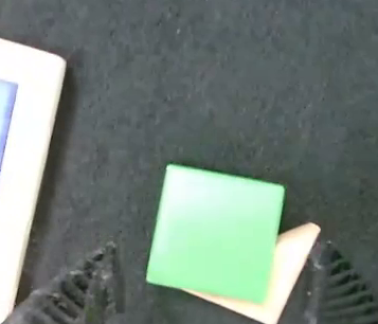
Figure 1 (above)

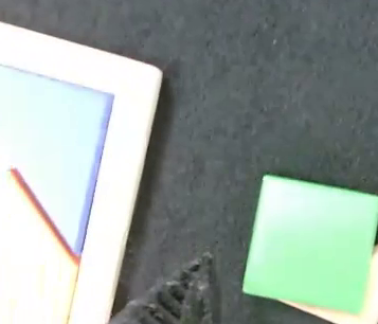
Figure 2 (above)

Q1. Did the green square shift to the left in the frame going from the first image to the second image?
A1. no

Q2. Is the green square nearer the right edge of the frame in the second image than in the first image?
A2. yes

